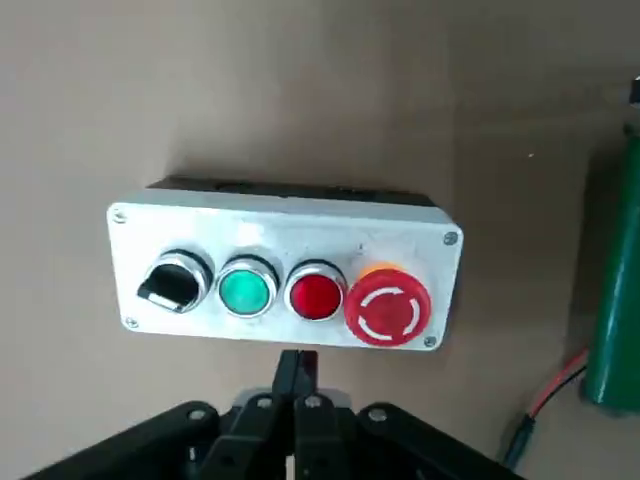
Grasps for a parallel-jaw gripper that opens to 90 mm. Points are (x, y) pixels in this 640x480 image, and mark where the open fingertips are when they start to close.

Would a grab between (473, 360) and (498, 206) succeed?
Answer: No

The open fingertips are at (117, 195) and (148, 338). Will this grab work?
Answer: No

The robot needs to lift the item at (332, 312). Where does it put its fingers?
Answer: [[231, 344], [238, 189]]

